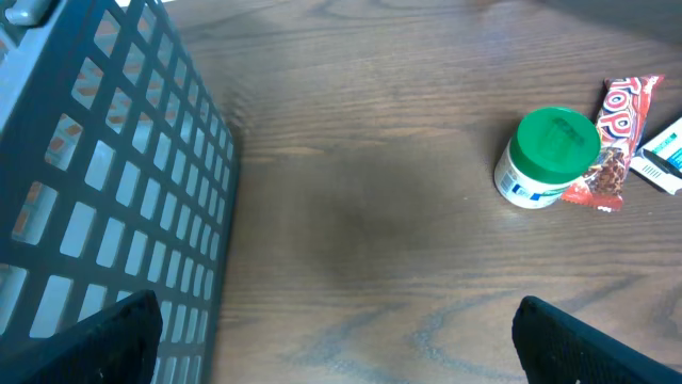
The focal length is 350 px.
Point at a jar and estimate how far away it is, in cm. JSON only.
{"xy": [550, 154], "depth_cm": 28.6}
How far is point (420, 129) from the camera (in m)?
0.410
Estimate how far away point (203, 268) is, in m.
0.303
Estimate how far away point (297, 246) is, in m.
0.371
